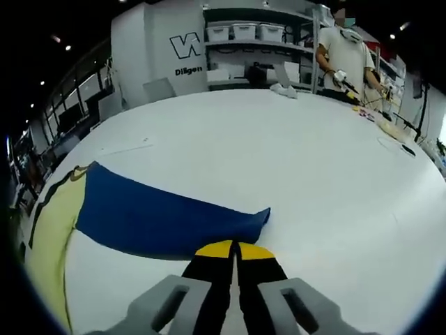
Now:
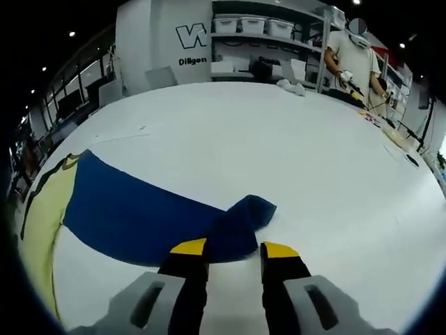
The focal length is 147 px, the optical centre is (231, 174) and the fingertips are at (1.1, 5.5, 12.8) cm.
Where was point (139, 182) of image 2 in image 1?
[148, 188]
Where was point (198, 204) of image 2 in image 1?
[209, 205]
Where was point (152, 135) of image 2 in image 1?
[156, 145]
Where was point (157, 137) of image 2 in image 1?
[160, 147]
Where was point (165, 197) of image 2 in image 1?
[176, 200]
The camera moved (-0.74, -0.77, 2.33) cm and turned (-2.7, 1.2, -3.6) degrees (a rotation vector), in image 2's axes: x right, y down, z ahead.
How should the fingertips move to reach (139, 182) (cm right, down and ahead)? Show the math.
In image 1: (148, 188)
Lens distortion: too large to triangulate
Estimated depth ≈ 17.2 cm
Right of the camera ≈ -12.5 cm
Down from the camera ≈ 1.1 cm
Offset = (right, down, depth) − fingertips = (-12.5, 1.1, 17.2) − (1.1, 5.5, 12.8) = (-13.6, -4.4, 4.4) cm
If I closed now, would that point be between the fingertips? no
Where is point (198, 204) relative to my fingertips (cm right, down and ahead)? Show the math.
In image 1: (209, 205)
Lens distortion: small
With the camera's turn undone = (209, 205) rotated by (2.7, -1.2, 3.6) degrees = (204, 196)
Disparity in y = 196 − 204 = -8 px, too small to triangulate
Estimated depth ≈ 15.1 cm
Right of the camera = (x − centre x) × depth ÷ focal length = (198 − 231) × 15.1 ÷ 147 = -3.4 cm
Down from the camera = (y − centre y) × depth ÷ focal length = (204 − 174) × 15.1 ÷ 147 = 3.1 cm
Offset = (right, down, depth) − fingertips = (-3.4, 3.1, 15.1) − (1.1, 5.5, 12.8) = (-4.5, -2.4, 2.3) cm
If I closed now, would that point be between the fingertips? no
